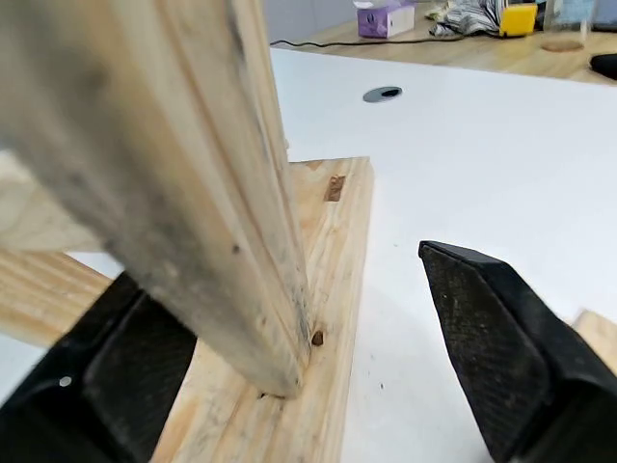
Input: How far back from the lens is the point at (246, 420) in centimetres? No need to be exact. Reply in plain English.
Output: About 13 cm from the camera.
Input: Let me know the depth of the point at (281, 420). (in centimetres) No need to be exact. Reply in plain English.
Output: It's 13 cm away.
Input: Which one's further back, the point at (339, 168) or the point at (334, 330)? Reply in plain English.
Output: The point at (339, 168) is more distant.
